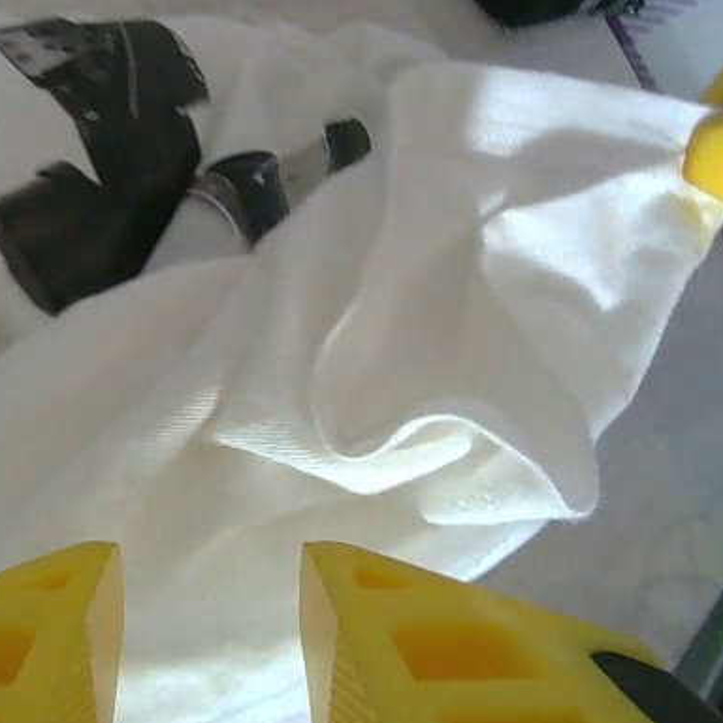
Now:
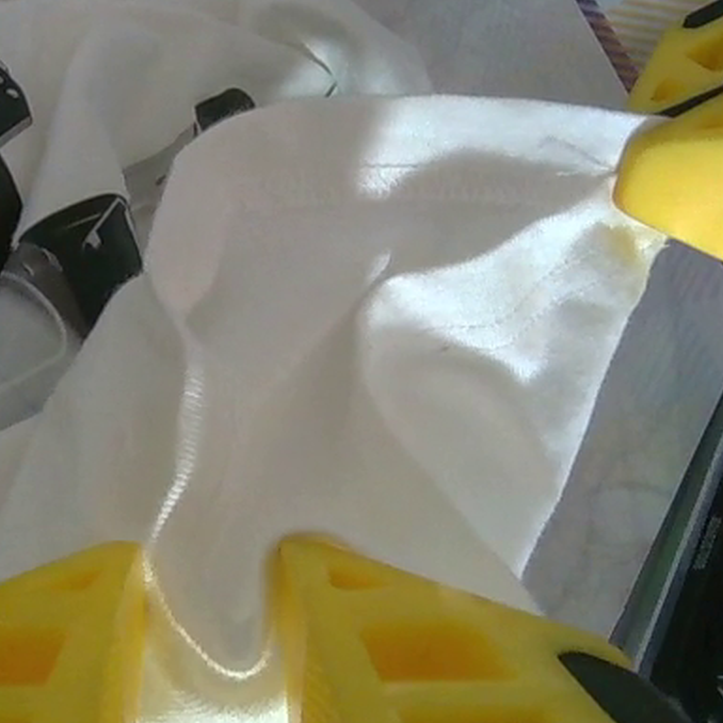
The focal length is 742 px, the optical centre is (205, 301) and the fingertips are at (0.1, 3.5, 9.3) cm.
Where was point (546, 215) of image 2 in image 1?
[629, 173]
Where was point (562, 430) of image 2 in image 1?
[635, 348]
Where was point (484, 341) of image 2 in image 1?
[575, 268]
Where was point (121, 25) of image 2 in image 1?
[276, 53]
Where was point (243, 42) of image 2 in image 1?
[366, 83]
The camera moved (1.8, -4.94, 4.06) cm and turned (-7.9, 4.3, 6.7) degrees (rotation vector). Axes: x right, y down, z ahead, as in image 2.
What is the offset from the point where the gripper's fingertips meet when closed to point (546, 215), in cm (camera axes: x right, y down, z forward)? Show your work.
In image 1: (629, 173)
Lens distortion: small
With the camera's turn undone = (629, 173) rotated by (7.9, -4.3, -6.7) degrees = (549, 26)
Parallax in y = 26 − 215 = -189 px
Pixels from centre = 26 − 301 = -275 px
Depth = (focal length × move down − pixels from centre × move ahead) / parallax = (742 × (-4.94) − (-275) × 4.06) / (-189) = (-3665.48 − (-1116.5)) / (-189) = -2548.98 / (-189) = 13.5 cm
Right of the camera = (x − centre x) × depth / focal length = (546 − 205) × 13.5 / 742 = 6.2 cm
Down from the camera = (y − centre y) × depth / focal length = (215 − 301) × 13.5 / 742 = -1.6 cm
Offset = (right, down, depth) − fingertips = (6.2, -1.6, 13.5) − (0.1, 3.5, 9.3) = (6.1, -5.1, 4.2) cm
Is that point where the fingertips would close? no
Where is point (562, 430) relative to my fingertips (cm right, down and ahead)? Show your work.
In image 1: (635, 348)
Lens distortion: small
With the camera's turn undone = (635, 348) rotated by (7.9, -4.3, -6.7) degrees = (562, 200)
Parallax in y = 200 − 430 = -230 px
Pixels from centre = 200 − 301 = -101 px
Depth = (focal length × move down − pixels from centre × move ahead) / parallax = (742 × (-4.94) − (-101) × 4.06) / (-230) = (-3665.48 − (-410.06)) / (-230) = -3255.42 / (-230) = 14.2 cm
Right of the camera = (x − centre x) × depth / focal length = (562 − 205) × 14.2 / 742 = 6.8 cm
Down from the camera = (y − centre y) × depth / focal length = (430 − 301) × 14.2 / 742 = 2.5 cm
Offset = (right, down, depth) − fingertips = (6.8, 2.5, 14.2) − (0.1, 3.5, 9.3) = (6.7, -1.0, 4.9) cm
Is that point where the fingertips would close? no
